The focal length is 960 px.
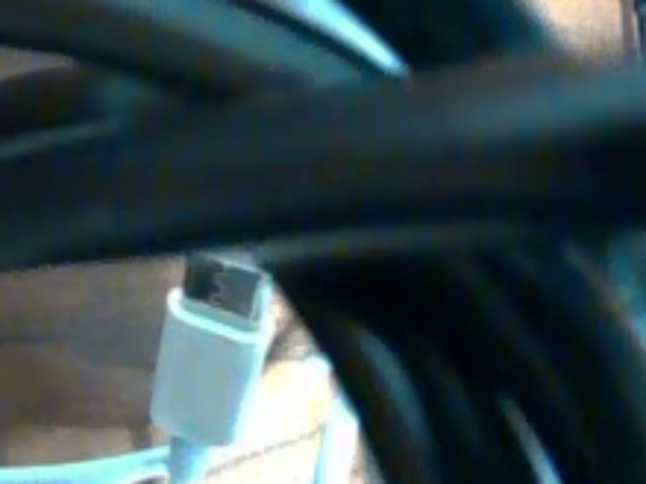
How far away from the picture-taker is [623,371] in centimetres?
4.8

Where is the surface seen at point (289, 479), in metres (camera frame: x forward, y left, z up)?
(0.131, 0.005, -0.032)

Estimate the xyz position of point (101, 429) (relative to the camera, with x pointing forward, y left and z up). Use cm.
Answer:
(10.7, 2.5, -2.1)

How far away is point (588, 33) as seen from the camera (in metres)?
0.18

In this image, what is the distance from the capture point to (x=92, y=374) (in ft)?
0.35

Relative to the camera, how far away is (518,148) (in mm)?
37

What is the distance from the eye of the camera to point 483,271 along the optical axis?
0.150 ft

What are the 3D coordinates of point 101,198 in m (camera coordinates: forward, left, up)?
(0.044, 0.010, 0.002)

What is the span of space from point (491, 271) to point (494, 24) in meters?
0.01

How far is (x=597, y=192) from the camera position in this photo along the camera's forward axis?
3.7 centimetres

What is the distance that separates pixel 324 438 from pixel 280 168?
0.09m

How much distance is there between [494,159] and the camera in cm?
3.7

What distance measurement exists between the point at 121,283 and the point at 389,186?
7.3cm

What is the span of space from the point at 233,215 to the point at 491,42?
14 millimetres

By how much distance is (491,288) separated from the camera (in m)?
0.05

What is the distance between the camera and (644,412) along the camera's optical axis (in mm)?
49

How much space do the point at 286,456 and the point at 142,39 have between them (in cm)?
9.3
